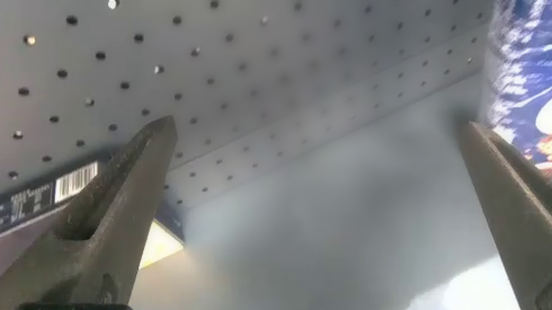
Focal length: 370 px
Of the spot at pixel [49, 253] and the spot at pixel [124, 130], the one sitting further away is the spot at pixel [124, 130].
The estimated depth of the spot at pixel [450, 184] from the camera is 29.2 cm.
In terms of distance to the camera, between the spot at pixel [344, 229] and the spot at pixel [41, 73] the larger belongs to the spot at pixel [344, 229].
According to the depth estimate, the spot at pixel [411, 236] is 27.5 cm from the camera.
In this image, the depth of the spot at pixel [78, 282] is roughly 7.1 cm.
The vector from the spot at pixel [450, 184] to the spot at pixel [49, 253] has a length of 28.4 cm.
